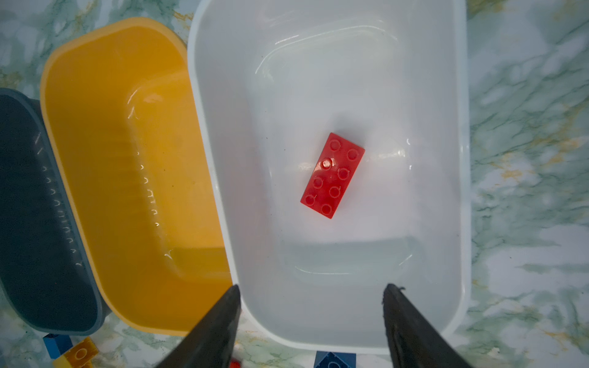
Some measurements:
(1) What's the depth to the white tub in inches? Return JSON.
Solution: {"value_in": 7.2}
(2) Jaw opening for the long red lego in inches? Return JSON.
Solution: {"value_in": 1.2}
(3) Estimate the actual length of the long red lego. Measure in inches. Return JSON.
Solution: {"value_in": 2.4}
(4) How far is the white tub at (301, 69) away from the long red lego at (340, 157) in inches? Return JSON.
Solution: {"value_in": 3.3}
